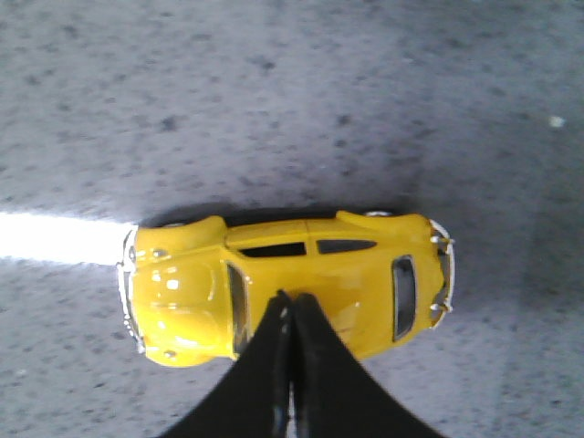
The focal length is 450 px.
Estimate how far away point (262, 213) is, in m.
0.160
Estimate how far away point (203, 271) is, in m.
0.132
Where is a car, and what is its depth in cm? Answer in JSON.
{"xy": [199, 280], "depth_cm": 13.2}
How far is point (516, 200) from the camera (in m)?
0.165
